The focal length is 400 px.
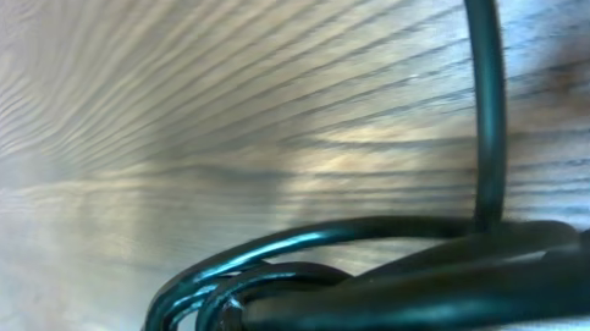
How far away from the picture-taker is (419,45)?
12.3 cm

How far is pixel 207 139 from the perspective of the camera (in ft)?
0.654

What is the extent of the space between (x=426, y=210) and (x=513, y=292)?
0.225ft

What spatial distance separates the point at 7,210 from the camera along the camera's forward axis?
50.8 centimetres

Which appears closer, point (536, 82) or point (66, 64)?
point (536, 82)

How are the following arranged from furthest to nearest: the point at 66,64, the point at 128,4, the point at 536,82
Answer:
1. the point at 66,64
2. the point at 128,4
3. the point at 536,82

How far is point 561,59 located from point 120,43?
207mm

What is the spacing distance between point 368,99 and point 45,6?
0.809ft

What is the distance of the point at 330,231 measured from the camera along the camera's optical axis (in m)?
0.164

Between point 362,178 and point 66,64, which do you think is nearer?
point 362,178

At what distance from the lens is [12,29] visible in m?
0.310

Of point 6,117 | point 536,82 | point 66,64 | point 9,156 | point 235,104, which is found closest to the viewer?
point 536,82

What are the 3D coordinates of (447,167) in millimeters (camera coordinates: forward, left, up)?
(129, -49, -1)

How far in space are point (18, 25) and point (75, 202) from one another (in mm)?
150

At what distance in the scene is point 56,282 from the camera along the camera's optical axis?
18.28 inches

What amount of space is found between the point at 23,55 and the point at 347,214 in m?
0.308

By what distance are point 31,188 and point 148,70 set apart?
11.76 inches

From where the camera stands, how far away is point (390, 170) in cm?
14.2

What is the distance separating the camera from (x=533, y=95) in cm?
10.9

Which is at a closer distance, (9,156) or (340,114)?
(340,114)

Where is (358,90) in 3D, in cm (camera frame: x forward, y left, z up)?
(14.0, -2.2, 2.6)

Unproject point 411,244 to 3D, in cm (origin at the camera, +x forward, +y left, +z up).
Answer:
(14.6, -4.2, -2.9)

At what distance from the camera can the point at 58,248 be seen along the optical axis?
0.418 metres
